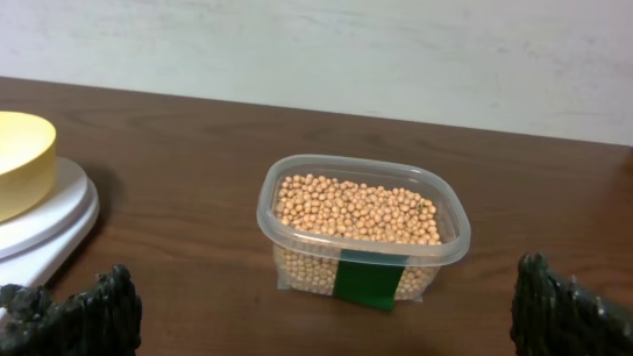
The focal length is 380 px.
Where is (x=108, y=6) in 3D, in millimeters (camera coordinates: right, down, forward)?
(-299, -247, 533)

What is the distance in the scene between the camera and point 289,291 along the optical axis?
30.3 cm

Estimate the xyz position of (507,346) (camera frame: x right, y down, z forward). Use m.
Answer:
(0.141, 0.124, 0.279)

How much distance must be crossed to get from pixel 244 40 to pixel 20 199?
0.379 m

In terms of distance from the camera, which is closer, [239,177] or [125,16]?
[239,177]

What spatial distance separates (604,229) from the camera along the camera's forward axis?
424 millimetres

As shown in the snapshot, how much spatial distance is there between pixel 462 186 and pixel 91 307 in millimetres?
450

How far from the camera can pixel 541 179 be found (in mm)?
508

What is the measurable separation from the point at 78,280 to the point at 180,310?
8.6cm

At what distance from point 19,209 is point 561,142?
0.716 metres

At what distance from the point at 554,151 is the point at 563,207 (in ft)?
0.549

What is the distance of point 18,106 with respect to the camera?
0.530 meters

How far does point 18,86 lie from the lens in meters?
0.582

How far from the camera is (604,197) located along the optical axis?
1.588 feet

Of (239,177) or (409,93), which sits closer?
(239,177)

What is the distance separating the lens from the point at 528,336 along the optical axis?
0.084 meters

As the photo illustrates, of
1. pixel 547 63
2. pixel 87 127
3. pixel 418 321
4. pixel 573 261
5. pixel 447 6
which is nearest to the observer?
pixel 418 321

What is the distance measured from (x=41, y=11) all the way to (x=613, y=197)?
83.1 cm

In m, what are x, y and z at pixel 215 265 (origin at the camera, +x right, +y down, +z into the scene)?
(-0.084, 0.073, 0.318)

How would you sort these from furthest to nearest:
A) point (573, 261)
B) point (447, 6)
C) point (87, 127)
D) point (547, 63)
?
point (547, 63), point (447, 6), point (87, 127), point (573, 261)

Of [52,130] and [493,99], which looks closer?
[52,130]

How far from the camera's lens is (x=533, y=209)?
1.453 ft

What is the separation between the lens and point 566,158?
57.0 cm
